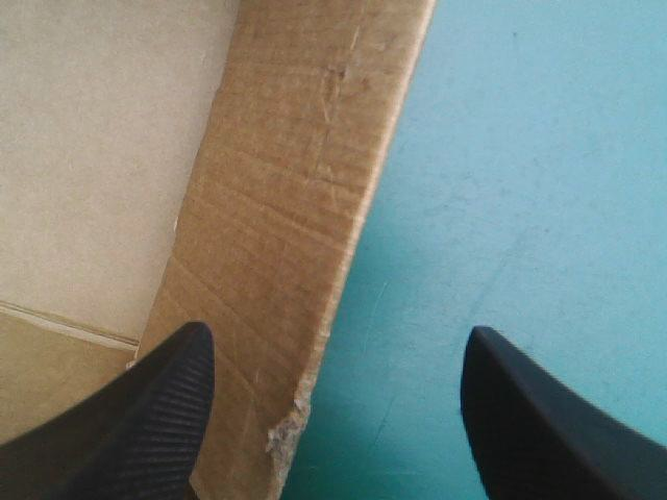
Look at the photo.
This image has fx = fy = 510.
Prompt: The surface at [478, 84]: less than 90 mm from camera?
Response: No

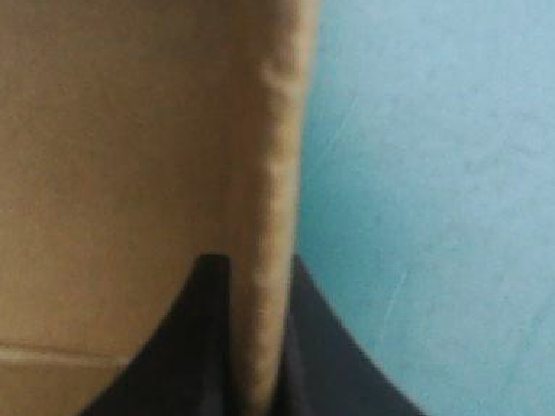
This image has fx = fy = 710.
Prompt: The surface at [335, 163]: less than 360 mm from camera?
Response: Yes

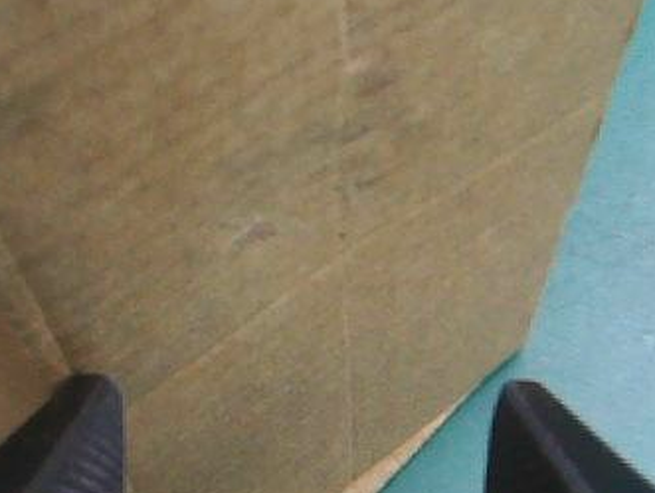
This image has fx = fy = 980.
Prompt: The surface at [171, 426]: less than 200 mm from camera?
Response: Yes

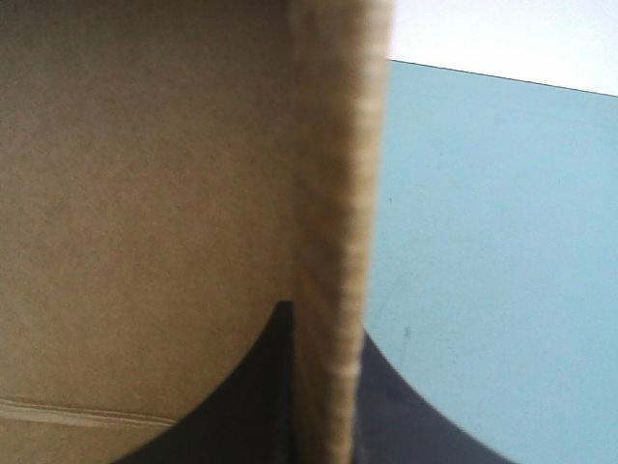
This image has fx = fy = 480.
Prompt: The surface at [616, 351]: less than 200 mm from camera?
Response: No

